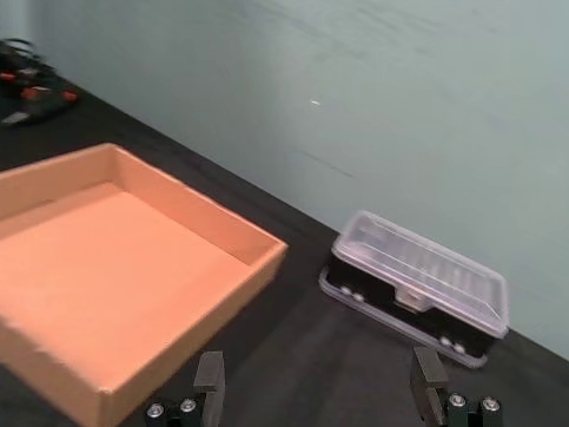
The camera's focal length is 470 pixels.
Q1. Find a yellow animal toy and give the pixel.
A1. no yellow animal toy in this image

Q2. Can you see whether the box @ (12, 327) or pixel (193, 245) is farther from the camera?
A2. pixel (193, 245)

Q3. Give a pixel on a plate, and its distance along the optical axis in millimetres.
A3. not in the image

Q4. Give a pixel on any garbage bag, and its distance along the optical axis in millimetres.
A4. not in view

